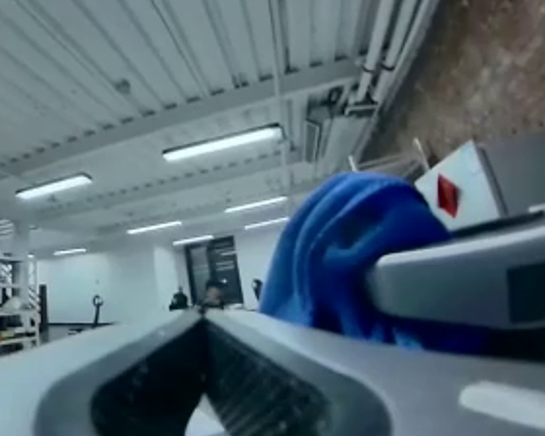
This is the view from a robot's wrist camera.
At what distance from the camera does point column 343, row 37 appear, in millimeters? 2096 millimeters or so.
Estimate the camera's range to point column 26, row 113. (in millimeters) Point column 26, row 113 sits about 1792 millimeters away.
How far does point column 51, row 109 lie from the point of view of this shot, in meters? Point column 51, row 109 sits about 1.866 meters away.
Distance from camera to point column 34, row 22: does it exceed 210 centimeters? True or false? False.
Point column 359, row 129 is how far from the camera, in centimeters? Around 323.2 centimeters.
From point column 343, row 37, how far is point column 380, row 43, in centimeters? Somewhere around 51.7 centimeters.
